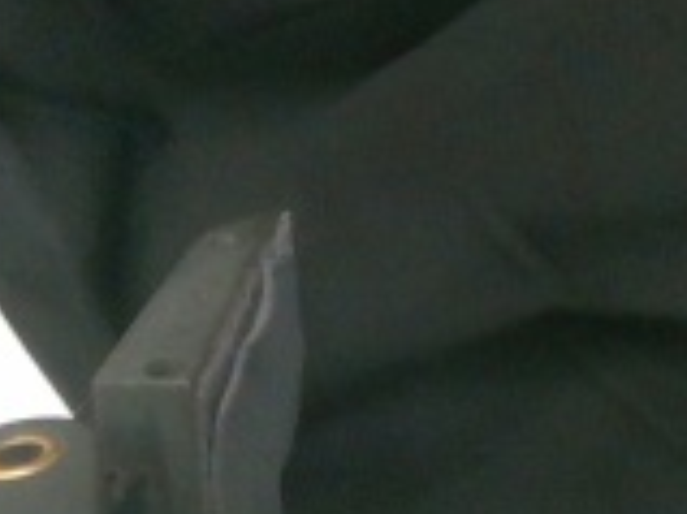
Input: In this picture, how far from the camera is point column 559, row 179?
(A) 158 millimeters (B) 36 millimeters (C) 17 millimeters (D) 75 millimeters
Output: A
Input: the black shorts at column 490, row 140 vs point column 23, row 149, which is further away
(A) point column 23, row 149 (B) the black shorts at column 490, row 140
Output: B
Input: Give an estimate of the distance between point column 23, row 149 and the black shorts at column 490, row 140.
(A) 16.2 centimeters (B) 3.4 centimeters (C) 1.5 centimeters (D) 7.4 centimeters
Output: D
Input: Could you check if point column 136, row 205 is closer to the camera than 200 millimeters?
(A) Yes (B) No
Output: A
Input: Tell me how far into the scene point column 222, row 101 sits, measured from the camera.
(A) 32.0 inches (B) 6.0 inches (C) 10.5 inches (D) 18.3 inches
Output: B
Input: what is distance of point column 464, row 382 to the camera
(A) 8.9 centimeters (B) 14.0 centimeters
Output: B
